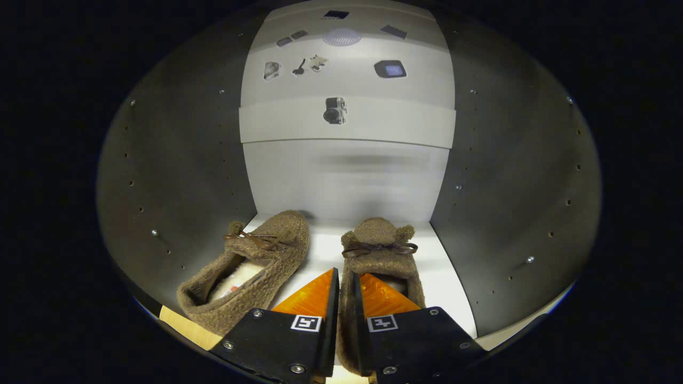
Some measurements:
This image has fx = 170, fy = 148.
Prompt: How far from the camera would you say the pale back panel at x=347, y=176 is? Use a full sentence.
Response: The camera is separated from the pale back panel at x=347, y=176 by 10.6 inches.

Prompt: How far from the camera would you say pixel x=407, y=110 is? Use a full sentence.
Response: The camera is separated from pixel x=407, y=110 by 8.2 inches.

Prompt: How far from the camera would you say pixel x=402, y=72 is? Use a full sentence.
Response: The camera is separated from pixel x=402, y=72 by 7.0 inches.

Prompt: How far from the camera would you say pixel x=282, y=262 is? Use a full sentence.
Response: The camera is separated from pixel x=282, y=262 by 6.1 inches.

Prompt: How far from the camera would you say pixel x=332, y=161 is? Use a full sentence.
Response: The camera is separated from pixel x=332, y=161 by 10.1 inches.

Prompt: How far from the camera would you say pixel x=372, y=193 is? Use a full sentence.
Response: The camera is separated from pixel x=372, y=193 by 11.1 inches.

